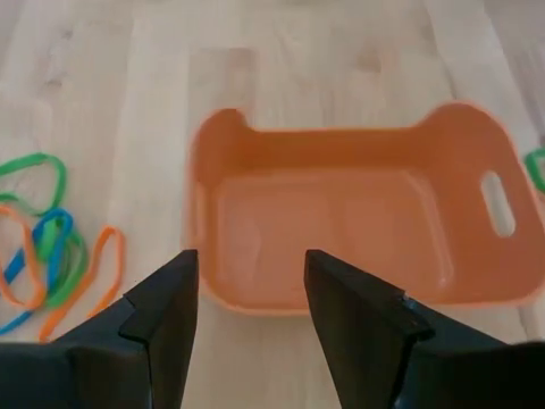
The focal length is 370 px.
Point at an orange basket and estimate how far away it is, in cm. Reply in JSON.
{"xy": [362, 193], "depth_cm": 22.5}
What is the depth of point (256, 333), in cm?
19.8
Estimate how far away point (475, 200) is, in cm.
19.3
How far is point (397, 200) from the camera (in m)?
0.222
